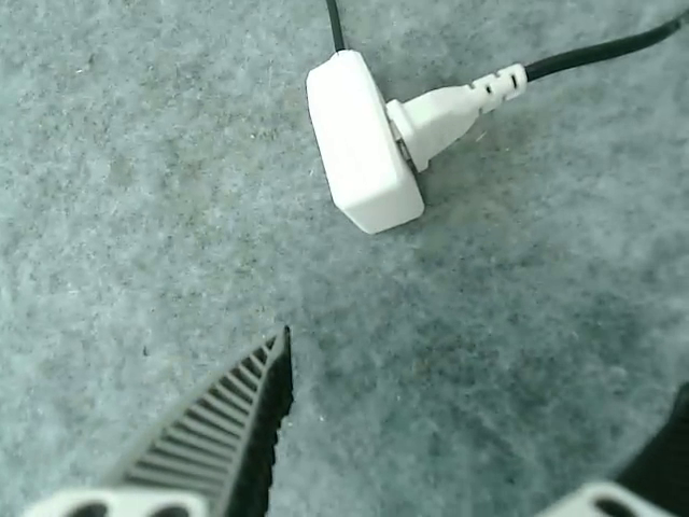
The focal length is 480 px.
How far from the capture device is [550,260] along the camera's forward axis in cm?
14.0

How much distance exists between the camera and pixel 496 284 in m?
0.14

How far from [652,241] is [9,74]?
10.41 inches

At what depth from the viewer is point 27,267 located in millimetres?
191

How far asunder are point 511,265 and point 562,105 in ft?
0.17

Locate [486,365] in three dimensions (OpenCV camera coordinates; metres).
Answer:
(0.041, 0.030, 0.138)

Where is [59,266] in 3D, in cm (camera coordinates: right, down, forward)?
(-10.8, 0.3, 18.7)

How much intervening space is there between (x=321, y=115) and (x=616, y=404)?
0.369 feet

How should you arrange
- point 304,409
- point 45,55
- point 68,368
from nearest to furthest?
1. point 304,409
2. point 68,368
3. point 45,55

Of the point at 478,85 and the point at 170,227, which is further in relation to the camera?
the point at 170,227

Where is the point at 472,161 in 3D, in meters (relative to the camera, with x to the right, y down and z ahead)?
(0.041, -0.031, 0.153)

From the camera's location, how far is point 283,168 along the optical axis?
171mm

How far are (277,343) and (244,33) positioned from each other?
0.13 metres

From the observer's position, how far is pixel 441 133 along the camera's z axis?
5.54 inches

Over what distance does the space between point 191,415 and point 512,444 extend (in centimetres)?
8.6

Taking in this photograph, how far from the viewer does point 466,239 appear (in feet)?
0.48

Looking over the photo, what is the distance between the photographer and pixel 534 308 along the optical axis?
0.14 m

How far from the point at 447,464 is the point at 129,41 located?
20.2 cm

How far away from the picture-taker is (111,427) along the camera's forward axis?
166 mm

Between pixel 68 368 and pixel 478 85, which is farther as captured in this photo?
pixel 68 368

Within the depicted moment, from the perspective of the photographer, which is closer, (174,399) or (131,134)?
(174,399)

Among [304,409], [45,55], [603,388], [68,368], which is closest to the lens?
[603,388]

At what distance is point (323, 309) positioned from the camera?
155 mm
